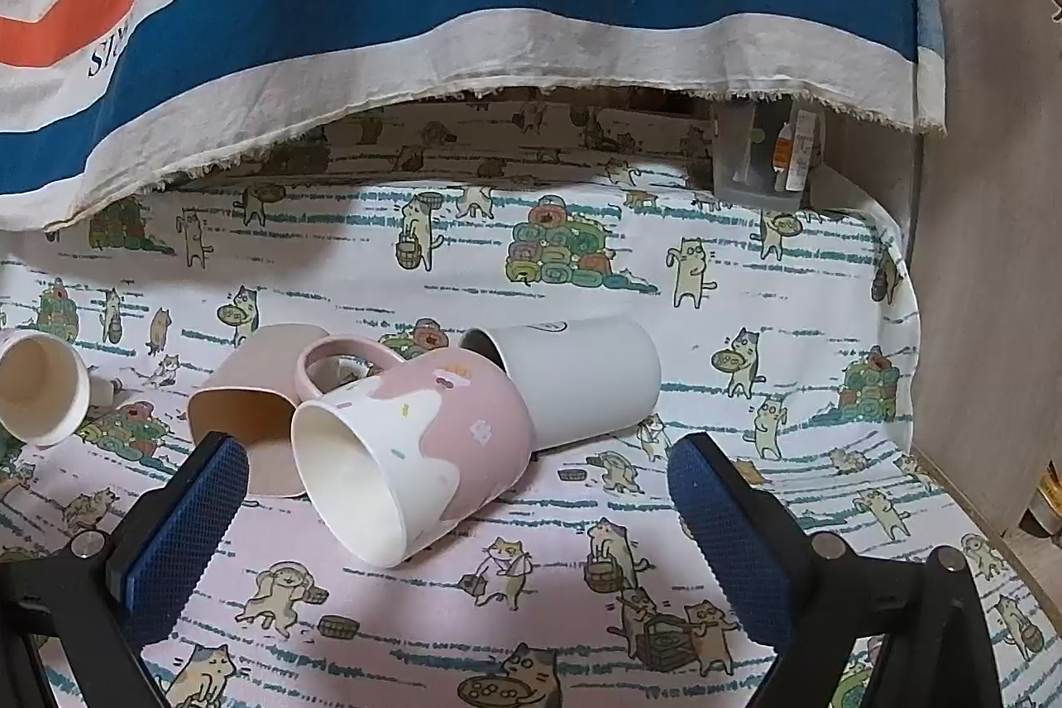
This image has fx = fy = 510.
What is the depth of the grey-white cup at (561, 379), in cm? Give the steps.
True size ≈ 7.1 cm
Opposite edges: (557, 324), (567, 444)
Apparent size = √((567 − 557)² + (444 − 324)²) = 120 px
Distance = focal length × true size / apparent size = 510 × 7.1 / 120 = 30.2 cm
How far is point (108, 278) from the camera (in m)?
0.41
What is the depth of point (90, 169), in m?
0.29
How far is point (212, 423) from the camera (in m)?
0.27
